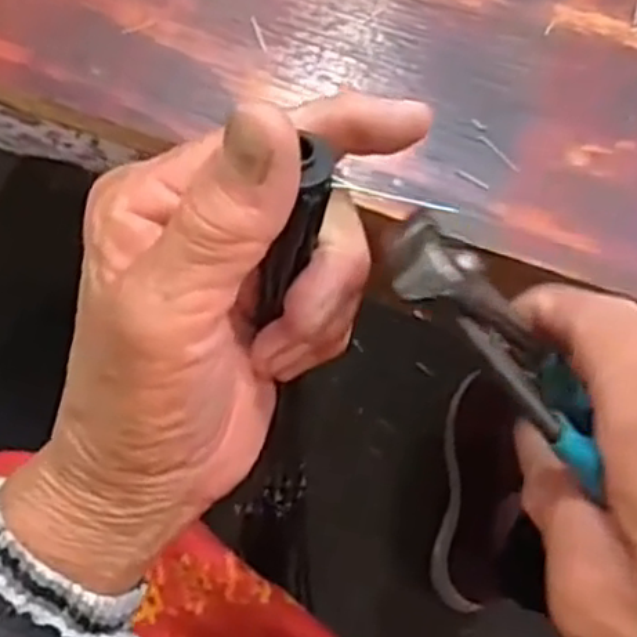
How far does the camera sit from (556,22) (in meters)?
0.364

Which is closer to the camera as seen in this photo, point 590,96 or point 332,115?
point 332,115

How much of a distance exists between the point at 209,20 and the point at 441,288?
0.200 meters

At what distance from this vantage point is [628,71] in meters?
0.354

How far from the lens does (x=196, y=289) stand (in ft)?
0.683

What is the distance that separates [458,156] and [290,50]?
3.10 inches

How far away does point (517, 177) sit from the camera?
342 millimetres

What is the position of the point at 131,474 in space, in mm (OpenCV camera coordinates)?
(-48, 40, 237)

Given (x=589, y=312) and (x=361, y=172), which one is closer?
(x=589, y=312)

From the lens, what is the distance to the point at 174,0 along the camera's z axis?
367 millimetres

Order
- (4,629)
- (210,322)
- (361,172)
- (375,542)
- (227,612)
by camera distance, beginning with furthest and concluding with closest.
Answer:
(375,542) → (227,612) → (361,172) → (4,629) → (210,322)

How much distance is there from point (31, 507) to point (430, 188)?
0.590 feet

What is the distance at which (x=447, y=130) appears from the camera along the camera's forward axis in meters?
0.351

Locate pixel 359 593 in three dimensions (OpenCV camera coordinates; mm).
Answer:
(36, 239, 809)

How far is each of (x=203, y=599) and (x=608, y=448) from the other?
26.1cm

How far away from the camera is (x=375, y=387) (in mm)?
824

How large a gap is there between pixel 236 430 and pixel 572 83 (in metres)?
0.196

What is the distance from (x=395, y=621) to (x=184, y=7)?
1.910 ft

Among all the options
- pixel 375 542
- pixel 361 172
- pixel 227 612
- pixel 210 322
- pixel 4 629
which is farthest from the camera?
pixel 375 542

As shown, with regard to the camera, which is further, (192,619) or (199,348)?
(192,619)

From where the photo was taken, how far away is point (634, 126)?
34.6 cm

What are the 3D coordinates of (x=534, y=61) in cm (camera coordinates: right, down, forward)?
(8.5, -10.1, 35.9)

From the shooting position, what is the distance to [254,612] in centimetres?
41.4
